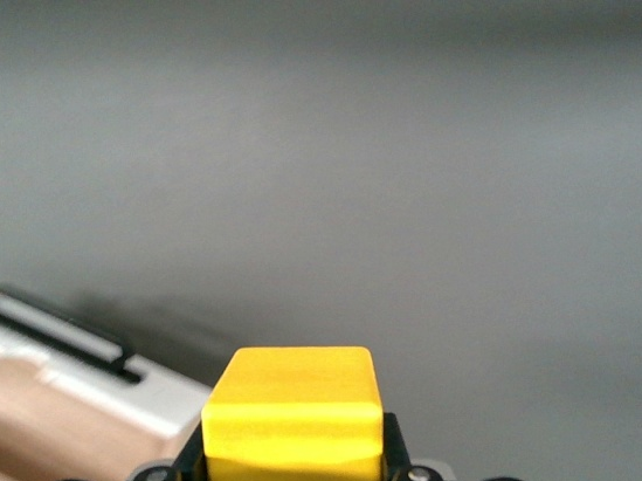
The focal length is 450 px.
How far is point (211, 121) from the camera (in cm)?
51.6
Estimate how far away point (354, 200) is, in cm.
50.6
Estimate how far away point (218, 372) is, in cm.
57.6
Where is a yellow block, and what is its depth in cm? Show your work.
Position in the image: (291, 414)
Edge pixels: (205, 453), (381, 453)
Apparent size = 381 - 205 = 176 px
Real size ≈ 4.8 cm
Distance = focal length * real size / apparent size = 450 * 4.8 / 176 = 12.3 cm
